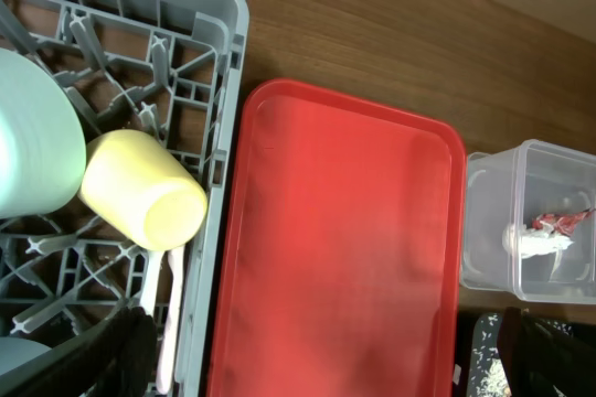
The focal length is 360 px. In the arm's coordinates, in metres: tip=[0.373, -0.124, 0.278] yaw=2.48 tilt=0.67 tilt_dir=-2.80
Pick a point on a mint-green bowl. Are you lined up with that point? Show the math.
Mint-green bowl: pixel (18, 132)
Spot straight below the gripper: (214, 257)
Error right in the picture ≈ -0.127 m
Error up in the picture ≈ 0.084 m
Picture right, in the arm's axes = (cos(yaw), sin(yaw)) = (cos(2.48), sin(2.48)) = (-0.789, 0.614)
Picture up, in the arm's axes = (-sin(yaw), cos(yaw)) = (-0.614, -0.789)
Move = error right × picture right + error up × picture up = -0.127 × (-0.789, 0.614) + 0.084 × (-0.614, -0.789) = (0.049, -0.144) m
Target = tip + move = (0.373, -0.124) + (0.049, -0.144) = (0.422, -0.268) m
Length of the move = √(0.049² + (-0.144)²) = 0.152 m
Lined up (within 0.02 m)? 0.152 ≥ 0.02, so no
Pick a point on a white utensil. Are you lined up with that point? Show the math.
White utensil: pixel (171, 319)
Spot straight below the gripper: (214, 257)
Error right in the picture ≈ -0.038 m
Error up in the picture ≈ -0.052 m
Picture right, in the arm's axes = (cos(yaw), sin(yaw)) = (cos(2.48), sin(2.48)) = (-0.789, 0.614)
Picture up, in the arm's axes = (-sin(yaw), cos(yaw)) = (-0.614, -0.789)
Move = error right × picture right + error up × picture up = -0.038 × (-0.789, 0.614) + (-0.052) × (-0.614, -0.789) = (0.062, 0.018) m
Target = tip + move = (0.373, -0.124) + (0.062, 0.018) = (0.435, -0.106) m
Length of the move = √(0.062² + 0.018²) = 0.065 m
Lined up (within 0.02 m)? 0.065 ≥ 0.02, so no
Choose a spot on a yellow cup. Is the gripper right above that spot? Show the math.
Yellow cup: pixel (145, 192)
Spot straight below the gripper: (214, 257)
Error right in the picture ≈ -0.057 m
Error up in the picture ≈ 0.051 m
Picture right, in the arm's axes = (cos(yaw), sin(yaw)) = (cos(2.48), sin(2.48)) = (-0.789, 0.614)
Picture up, in the arm's axes = (-sin(yaw), cos(yaw)) = (-0.614, -0.789)
Move = error right × picture right + error up × picture up = -0.057 × (-0.789, 0.614) + 0.051 × (-0.614, -0.789) = (0.014, -0.075) m
Target = tip + move = (0.373, -0.124) + (0.014, -0.075) = (0.387, -0.199) m
Length of the move = √(0.014² + (-0.075)²) = 0.076 m
Lined up (within 0.02 m)? 0.076 ≥ 0.02, so no
